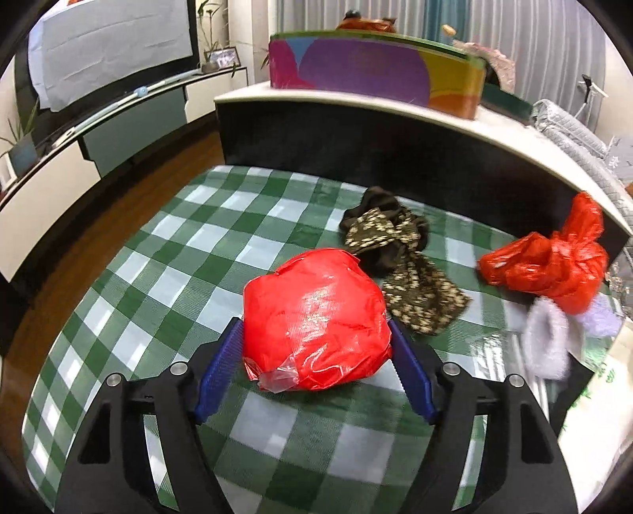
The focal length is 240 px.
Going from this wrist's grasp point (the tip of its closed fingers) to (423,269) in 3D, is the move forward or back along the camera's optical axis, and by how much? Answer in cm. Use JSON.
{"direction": "forward", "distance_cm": 2.7}

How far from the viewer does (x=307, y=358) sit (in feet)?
0.31

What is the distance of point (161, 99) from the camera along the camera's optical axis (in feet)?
2.57

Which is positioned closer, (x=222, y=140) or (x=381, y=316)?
(x=381, y=316)

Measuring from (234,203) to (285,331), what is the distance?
18.5 centimetres

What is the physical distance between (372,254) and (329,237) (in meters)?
0.05

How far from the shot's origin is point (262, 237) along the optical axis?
21.0cm

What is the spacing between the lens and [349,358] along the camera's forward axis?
0.313ft

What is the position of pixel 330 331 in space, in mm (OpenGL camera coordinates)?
(6, -31, -100)

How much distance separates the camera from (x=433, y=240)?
0.691ft

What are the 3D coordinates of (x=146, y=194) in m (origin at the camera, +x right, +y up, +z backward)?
(-0.763, 0.285, -0.875)

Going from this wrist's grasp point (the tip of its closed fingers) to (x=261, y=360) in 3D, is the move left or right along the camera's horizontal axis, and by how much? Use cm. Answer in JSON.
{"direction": "left", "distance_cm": 2.4}

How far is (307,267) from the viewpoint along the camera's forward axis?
0.391 feet

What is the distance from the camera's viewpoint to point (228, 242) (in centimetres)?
20.6

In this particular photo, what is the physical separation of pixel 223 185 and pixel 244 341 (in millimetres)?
220

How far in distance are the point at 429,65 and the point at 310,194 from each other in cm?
18.7

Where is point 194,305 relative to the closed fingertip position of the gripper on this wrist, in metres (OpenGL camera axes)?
(-0.090, 0.000, -0.032)

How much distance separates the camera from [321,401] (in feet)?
0.40

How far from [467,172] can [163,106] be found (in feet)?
4.09

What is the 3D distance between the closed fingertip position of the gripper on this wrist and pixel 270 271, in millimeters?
69

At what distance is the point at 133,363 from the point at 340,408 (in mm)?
146

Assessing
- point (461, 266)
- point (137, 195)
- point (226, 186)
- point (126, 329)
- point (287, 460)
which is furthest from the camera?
point (137, 195)

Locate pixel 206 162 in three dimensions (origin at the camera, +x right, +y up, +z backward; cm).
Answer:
(-53.9, 46.9, -104.2)

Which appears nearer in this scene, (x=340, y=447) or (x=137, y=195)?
(x=340, y=447)

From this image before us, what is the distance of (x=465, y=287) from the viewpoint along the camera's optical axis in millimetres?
176

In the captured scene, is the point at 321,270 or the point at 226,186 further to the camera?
the point at 226,186

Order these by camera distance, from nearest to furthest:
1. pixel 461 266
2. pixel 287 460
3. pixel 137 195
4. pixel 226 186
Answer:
pixel 287 460, pixel 461 266, pixel 226 186, pixel 137 195
